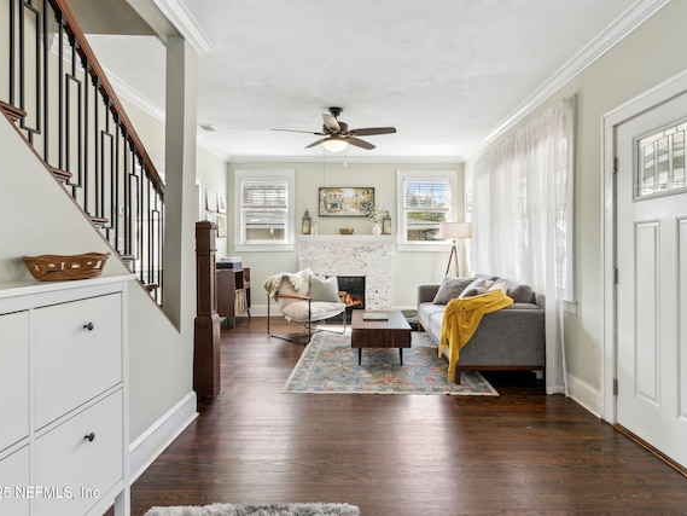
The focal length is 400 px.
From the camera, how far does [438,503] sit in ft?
6.17

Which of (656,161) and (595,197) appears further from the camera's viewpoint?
(595,197)

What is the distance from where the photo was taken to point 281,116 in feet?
15.5

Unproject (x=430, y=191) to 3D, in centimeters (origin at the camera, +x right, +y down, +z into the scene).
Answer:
(152, -116, 693)

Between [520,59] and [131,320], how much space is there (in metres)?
3.36

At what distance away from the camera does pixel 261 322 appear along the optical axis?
6403 mm

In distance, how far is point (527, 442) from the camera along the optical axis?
2452 mm

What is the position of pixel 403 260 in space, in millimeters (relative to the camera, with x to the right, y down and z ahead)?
(1063, 42, 6969)

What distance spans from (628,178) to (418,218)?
14.4 feet

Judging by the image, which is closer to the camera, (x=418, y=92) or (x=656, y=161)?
(x=656, y=161)

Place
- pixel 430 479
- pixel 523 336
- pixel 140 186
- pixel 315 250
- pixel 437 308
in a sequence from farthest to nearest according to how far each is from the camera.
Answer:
1. pixel 315 250
2. pixel 437 308
3. pixel 523 336
4. pixel 140 186
5. pixel 430 479

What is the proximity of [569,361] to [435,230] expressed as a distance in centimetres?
389

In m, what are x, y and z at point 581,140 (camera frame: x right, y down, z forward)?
(1.91, -0.94, 3.16)

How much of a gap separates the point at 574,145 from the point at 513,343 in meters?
1.73

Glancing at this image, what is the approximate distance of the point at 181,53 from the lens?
2771mm

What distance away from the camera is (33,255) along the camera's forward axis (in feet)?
5.13

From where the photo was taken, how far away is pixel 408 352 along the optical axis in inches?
177

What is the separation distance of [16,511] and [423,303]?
15.6 ft

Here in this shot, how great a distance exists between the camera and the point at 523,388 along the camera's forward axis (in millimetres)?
3456

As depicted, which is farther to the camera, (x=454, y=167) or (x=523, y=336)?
(x=454, y=167)

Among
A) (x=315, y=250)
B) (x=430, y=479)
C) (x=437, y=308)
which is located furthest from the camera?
(x=315, y=250)

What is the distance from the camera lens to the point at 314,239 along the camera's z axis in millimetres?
6849

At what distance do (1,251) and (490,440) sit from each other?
2643 millimetres
